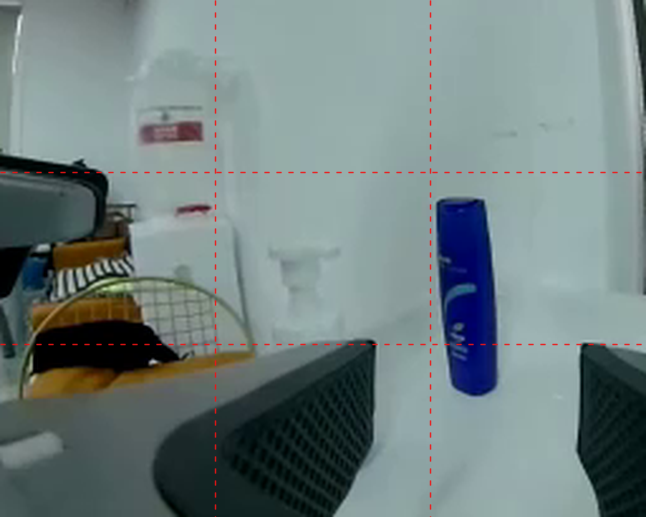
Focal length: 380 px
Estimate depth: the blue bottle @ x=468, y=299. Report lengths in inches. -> approx. 12.1 inches
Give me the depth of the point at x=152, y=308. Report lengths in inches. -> approx. 42.1 inches
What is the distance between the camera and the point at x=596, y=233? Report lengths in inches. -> approx. 13.1 inches
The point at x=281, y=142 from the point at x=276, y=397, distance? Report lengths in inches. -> approx. 33.5 inches
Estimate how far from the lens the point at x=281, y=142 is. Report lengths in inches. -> approx. 34.5 inches
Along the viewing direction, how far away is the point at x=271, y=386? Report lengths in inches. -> approx. 3.2 inches
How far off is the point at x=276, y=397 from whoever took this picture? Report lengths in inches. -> approx. 3.1 inches
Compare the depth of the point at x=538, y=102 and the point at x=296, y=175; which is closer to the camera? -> the point at x=538, y=102
